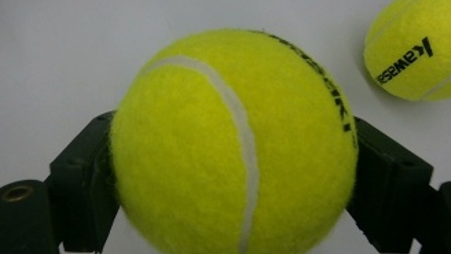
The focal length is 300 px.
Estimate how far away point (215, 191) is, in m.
0.060
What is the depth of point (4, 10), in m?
0.199
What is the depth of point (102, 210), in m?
0.074
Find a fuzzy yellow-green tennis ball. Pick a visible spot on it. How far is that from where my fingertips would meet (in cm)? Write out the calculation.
Where the fingertips would meet: at (223, 129), depth ≈ 11.2 cm
Fuzzy yellow-green tennis ball: at (234, 136), depth ≈ 5.9 cm
Forward = object depth − fingertip depth = 5.9 − 11.2 = -5.3 cm
Right of the fingertips ≈ -0.2 cm
Down from the fingertips ≈ -0.2 cm
Straight-line distance = √(forward² + right² + down²) = √((-5.3)² + (-0.2)² + (-0.2)²) = 5.3 cm
